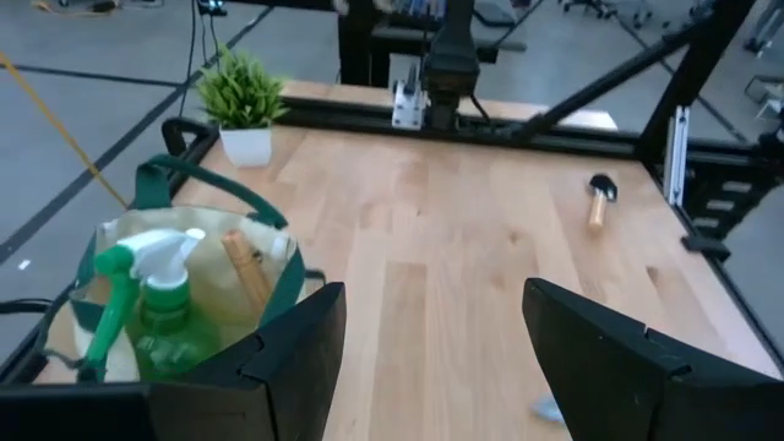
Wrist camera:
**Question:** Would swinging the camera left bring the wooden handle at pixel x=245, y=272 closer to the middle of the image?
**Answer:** Yes.

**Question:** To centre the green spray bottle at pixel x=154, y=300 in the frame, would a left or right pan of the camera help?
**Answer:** Left.

